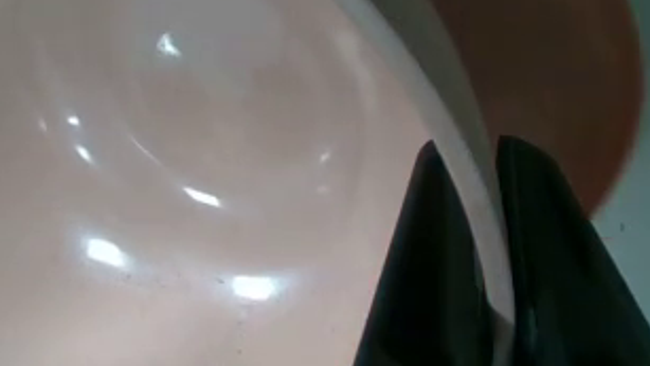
1. what depth is the spot at (346, 280) at
Use cm. Roughly is fine.
16
2. the depth at the spot at (269, 216)? Use cm. Roughly is fine.
17
3. From the camera's point of view, is the spot at (68, 77) more than 40 centimeters away?
No
4. Tell me the distance from the viewpoint to the spot at (125, 333). Use cm. Roughly is fine.
18
